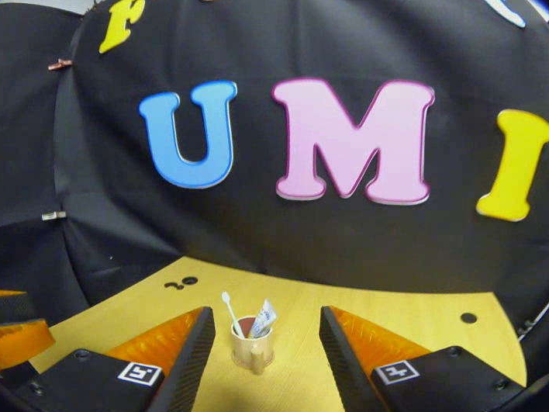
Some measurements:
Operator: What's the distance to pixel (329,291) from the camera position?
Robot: About 70.0 centimeters.
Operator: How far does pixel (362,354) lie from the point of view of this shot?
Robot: About 8.8 centimeters.
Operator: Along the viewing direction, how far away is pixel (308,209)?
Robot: About 62.5 centimeters.
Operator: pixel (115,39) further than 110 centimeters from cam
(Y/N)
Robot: N.
